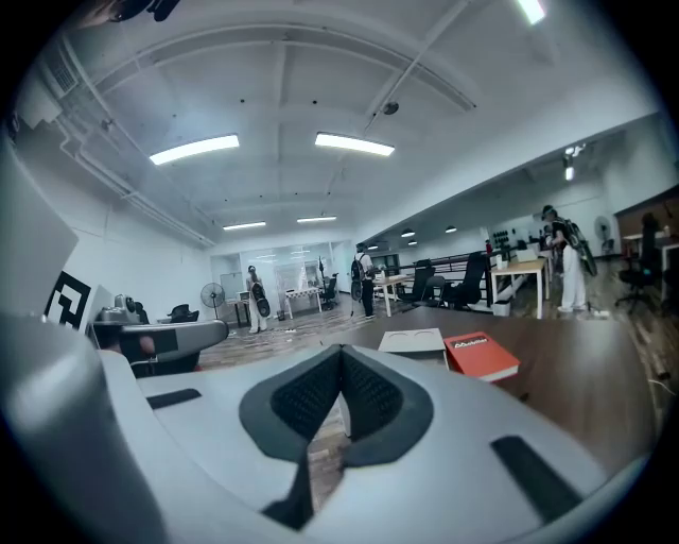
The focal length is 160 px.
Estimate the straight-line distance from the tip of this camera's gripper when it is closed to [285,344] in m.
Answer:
2.936

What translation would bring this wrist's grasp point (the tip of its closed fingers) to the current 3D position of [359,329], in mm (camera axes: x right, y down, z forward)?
(101, 303, 791)

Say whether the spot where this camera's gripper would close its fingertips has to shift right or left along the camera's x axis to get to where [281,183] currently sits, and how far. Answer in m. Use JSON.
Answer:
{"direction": "left", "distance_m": 1.580}

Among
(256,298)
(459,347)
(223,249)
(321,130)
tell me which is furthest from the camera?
(223,249)

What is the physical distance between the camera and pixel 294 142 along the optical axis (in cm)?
251.6

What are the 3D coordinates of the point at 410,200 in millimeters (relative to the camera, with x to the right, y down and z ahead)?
(1521, -1552, 3326)

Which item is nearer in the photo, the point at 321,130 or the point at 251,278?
the point at 321,130

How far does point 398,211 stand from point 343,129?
225.6 centimetres

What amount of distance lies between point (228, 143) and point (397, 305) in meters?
4.447

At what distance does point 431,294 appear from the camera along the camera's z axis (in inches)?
110.25

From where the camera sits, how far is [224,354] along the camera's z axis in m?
2.222

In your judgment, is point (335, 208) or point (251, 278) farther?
point (335, 208)

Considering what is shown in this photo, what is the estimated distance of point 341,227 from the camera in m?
5.942

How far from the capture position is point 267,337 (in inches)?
117.18

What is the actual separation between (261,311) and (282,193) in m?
3.260

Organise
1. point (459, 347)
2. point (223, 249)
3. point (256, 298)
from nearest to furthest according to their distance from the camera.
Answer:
point (459, 347) → point (256, 298) → point (223, 249)

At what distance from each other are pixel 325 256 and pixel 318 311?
1.987m

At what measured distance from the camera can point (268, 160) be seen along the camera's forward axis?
9.284ft

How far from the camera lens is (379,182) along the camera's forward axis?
13.610 feet

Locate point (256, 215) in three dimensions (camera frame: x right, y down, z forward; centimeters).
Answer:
(-298.0, -184.1, 497.5)

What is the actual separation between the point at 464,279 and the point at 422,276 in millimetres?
827

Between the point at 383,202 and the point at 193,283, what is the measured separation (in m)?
5.925

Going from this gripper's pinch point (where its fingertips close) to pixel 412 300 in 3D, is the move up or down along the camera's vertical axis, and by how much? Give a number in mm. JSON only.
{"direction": "down", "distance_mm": 508}

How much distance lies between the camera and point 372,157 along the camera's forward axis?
10.622 feet

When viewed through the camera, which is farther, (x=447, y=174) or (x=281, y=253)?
(x=281, y=253)

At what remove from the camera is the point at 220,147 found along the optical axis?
1.331 m

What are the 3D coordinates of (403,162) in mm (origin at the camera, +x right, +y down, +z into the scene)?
(1389, -2441, 3150)
